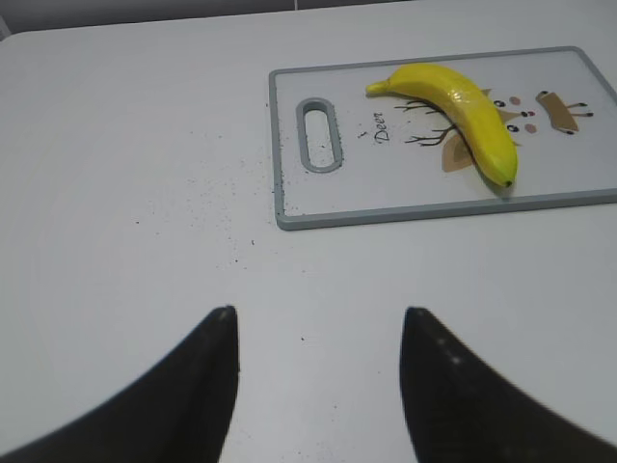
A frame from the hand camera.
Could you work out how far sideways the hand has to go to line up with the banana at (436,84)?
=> Right 12.1 cm
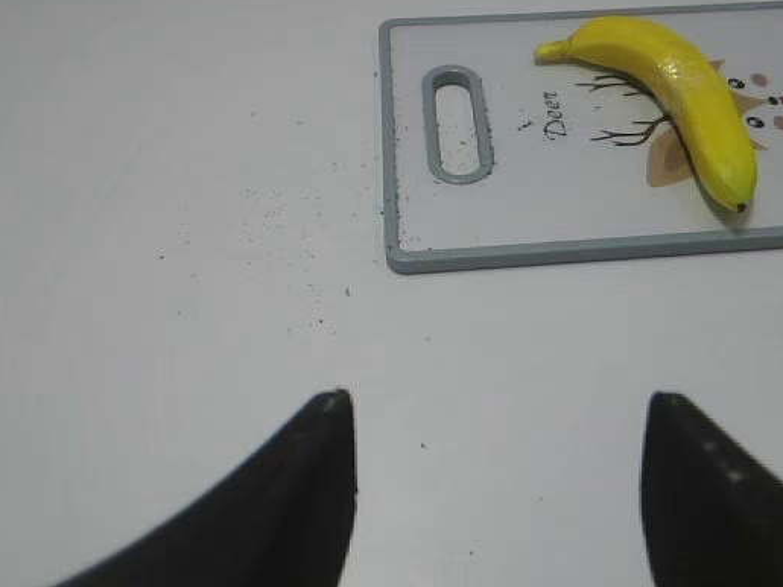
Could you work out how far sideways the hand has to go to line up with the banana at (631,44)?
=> Right 9.1 cm
